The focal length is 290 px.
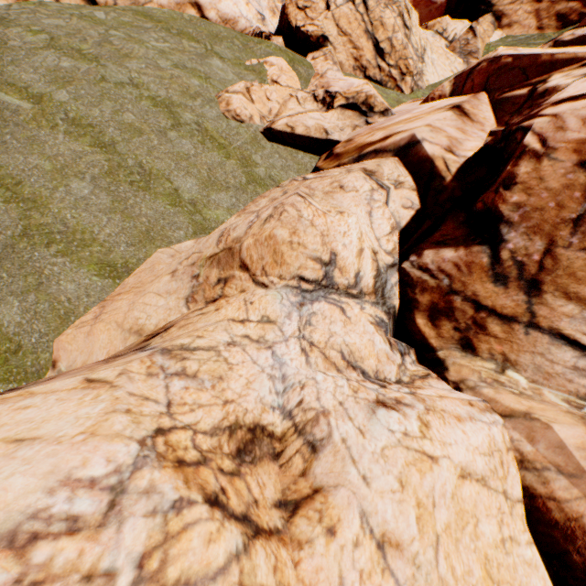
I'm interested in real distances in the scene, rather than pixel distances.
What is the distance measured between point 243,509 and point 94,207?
30.7 ft

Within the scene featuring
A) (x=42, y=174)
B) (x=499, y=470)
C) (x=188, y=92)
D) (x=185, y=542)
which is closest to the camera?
(x=185, y=542)

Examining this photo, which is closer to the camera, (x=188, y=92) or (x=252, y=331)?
(x=252, y=331)

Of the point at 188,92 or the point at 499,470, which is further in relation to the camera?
the point at 188,92

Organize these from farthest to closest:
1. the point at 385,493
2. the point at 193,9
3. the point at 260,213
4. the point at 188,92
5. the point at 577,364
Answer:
the point at 193,9, the point at 188,92, the point at 260,213, the point at 577,364, the point at 385,493

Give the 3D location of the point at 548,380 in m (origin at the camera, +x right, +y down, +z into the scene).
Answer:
(4.39, 1.50, 5.03)

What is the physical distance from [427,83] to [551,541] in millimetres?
22261

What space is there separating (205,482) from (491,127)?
1251 centimetres

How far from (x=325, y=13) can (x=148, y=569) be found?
22.8 meters

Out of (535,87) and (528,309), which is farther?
(535,87)

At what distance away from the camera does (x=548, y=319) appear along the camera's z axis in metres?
5.35

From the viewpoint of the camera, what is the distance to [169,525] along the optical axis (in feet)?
6.91

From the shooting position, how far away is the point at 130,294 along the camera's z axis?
7.64m

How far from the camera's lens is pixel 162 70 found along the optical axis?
12.5 metres

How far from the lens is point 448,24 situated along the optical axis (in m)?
20.8

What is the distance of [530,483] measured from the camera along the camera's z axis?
13.4 feet

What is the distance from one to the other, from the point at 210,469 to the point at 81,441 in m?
1.12

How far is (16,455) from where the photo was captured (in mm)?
2223

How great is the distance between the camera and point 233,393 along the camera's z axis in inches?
156

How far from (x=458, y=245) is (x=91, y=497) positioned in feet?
22.6

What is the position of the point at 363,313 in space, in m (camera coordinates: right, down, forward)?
(1.45, 0.43, 6.09)

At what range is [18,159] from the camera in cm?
904

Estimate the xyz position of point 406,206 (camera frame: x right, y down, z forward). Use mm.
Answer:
(3280, -2489, 8430)
